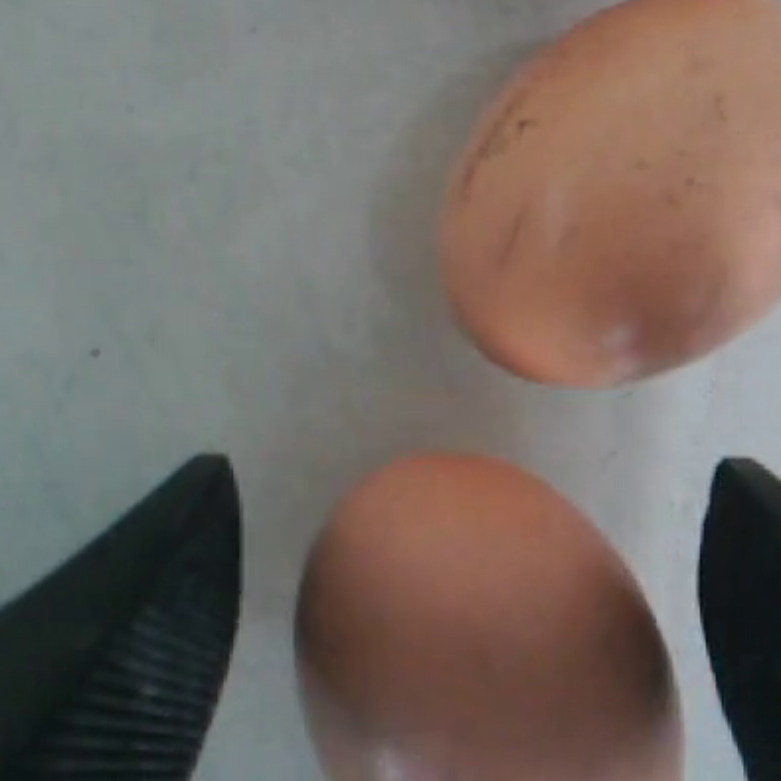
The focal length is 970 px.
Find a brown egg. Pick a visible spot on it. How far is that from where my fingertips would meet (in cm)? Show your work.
Where the fingertips would meet: pixel (479, 526), depth ≈ 12.0 cm
Brown egg: pixel (477, 625), depth ≈ 10.1 cm
Forward = object depth - fingertip depth = 10.1 - 12.0 = -1.9 cm
Right of the fingertips ≈ 0.0 cm
Down from the fingertips ≈ 0.5 cm
Straight-line distance = sqrt(forward^2 + right^2 + down^2) = sqrt((-1.9)^2 + 0.0^2 + 0.5^2) = 2.0 cm
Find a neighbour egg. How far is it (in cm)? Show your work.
Pixel: (655, 188)
Opposite edges: (550, 46), (749, 325)
Size in the image = sqrt((749 - 550)^2 + (325 - 46)^2) = 343 px
True size ≈ 4.1 cm
Depth = focal length * true size / size in the image = 970 * 4.1 / 343 = 11.6 cm
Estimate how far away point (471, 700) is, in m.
0.099
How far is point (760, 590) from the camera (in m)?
0.100
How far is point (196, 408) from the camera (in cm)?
13.4
